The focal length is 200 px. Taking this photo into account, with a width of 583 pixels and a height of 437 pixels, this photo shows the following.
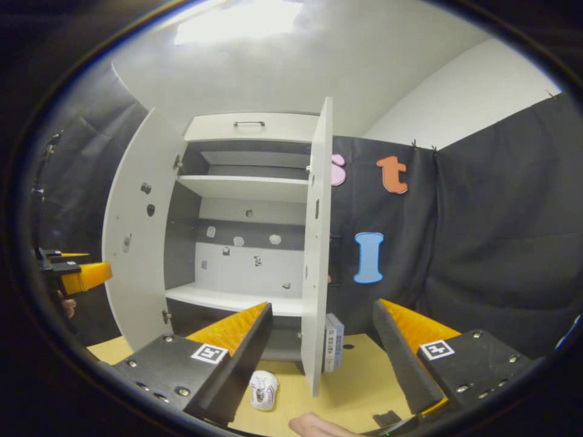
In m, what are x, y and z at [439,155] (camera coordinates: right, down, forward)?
(1.023, -0.527, 1.017)

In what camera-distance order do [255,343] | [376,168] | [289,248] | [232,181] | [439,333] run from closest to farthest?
[439,333] < [255,343] < [232,181] < [289,248] < [376,168]

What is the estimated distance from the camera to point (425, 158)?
115.2 centimetres

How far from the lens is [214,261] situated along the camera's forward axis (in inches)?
31.56

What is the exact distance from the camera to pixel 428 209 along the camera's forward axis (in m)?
1.079

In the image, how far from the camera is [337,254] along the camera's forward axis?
43.76 inches

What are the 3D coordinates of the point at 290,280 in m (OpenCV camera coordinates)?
(-0.011, 0.329, 0.867)

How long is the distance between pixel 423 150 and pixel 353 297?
4.349 feet

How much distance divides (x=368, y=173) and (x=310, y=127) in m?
0.691

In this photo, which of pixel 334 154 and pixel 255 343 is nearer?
pixel 255 343

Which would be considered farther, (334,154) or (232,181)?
(334,154)

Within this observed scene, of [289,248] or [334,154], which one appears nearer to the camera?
[289,248]

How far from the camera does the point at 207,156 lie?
2.593 feet

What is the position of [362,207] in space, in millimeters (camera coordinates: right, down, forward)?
(439, -77, 1143)

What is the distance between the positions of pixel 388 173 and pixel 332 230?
0.601 metres

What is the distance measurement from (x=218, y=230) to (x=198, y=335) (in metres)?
0.790

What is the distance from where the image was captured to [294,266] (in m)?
0.880

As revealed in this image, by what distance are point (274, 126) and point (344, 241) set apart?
0.815 meters

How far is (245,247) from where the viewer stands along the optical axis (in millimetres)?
843

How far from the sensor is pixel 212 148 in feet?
2.270

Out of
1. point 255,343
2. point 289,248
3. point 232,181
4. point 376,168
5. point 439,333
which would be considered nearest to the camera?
point 439,333

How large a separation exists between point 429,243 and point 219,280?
1245 millimetres

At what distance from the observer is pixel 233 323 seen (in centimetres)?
10.6
